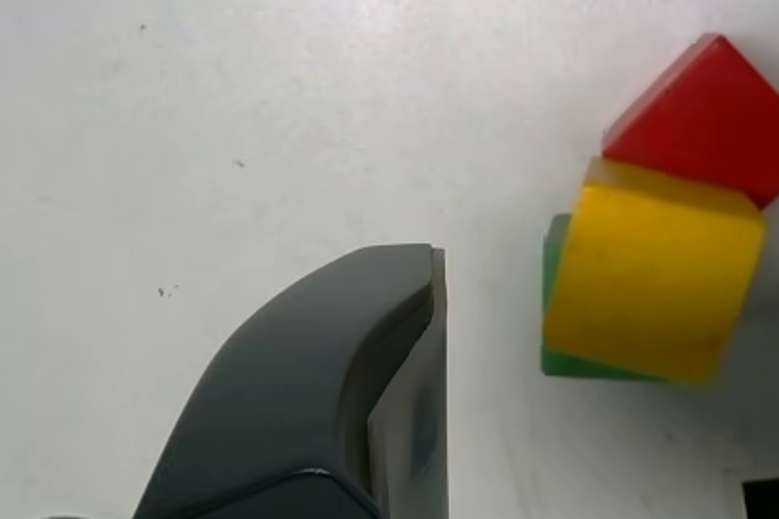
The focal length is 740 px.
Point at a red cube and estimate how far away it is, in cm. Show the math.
Pixel: (713, 119)
Opposite edges: (653, 84), (768, 204)
Size in pixels = √((768 − 653)² + (204 − 84)²) = 166 px
Physical size ≈ 4.7 cm
Depth = focal length × physical size ÷ size in pixels = 740 × 4.7 ÷ 166 = 21.0 cm
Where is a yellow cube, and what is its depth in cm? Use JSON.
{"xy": [655, 270], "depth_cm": 19.1}
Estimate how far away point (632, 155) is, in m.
0.210
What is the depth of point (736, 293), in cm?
18.7
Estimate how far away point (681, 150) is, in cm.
20.6
